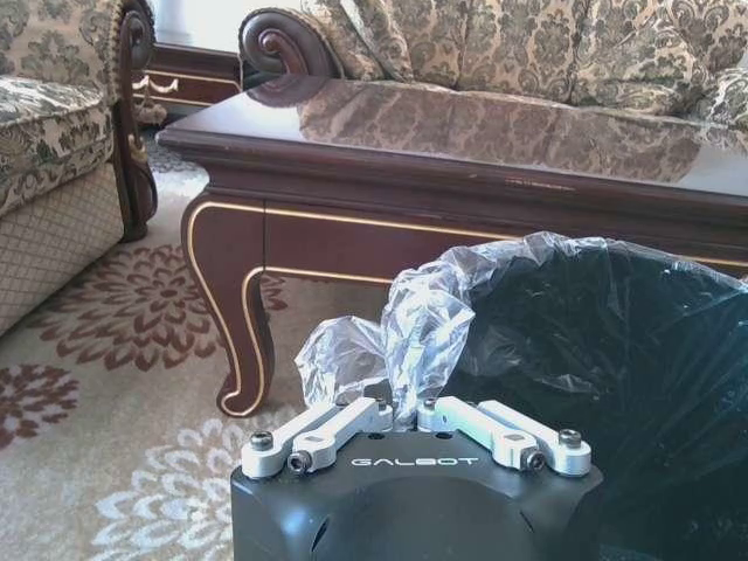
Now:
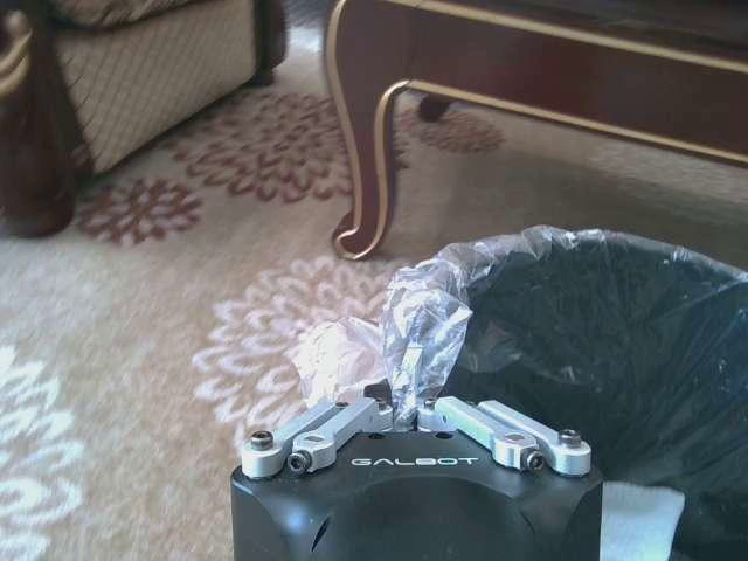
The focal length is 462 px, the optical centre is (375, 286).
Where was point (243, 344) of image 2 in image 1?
[133, 541]
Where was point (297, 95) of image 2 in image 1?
[170, 246]
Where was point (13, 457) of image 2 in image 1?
out of view
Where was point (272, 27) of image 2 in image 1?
[138, 189]
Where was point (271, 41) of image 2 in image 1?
[138, 201]
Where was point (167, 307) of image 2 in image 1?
[43, 519]
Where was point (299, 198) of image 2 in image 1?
[181, 359]
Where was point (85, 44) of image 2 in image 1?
out of view
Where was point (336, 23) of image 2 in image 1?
[192, 230]
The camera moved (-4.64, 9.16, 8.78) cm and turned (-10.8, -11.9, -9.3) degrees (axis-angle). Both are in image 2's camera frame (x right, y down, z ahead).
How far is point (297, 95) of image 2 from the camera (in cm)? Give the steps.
Same point in image 1: (170, 246)
Lens distortion: small
With the camera's turn undone = (170, 246) rotated by (10.8, 11.9, 9.3) degrees = (286, 137)
Parallax in y = 137 - 95 = 42 px
Pixels from centre = 137 - 286 = -149 px
Depth = (focal length * move down - pixels from centre * move ahead) / parallax = (462 * 9.16 - (-149) * 8.78) / 42 = (4231.92 - (-1308.22)) / 42 = 5540.14 / 42 = 131.9 cm
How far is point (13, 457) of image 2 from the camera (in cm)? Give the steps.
Same point in image 1: out of view, so can't triangulate
Depth by eye ~ 48.2 cm
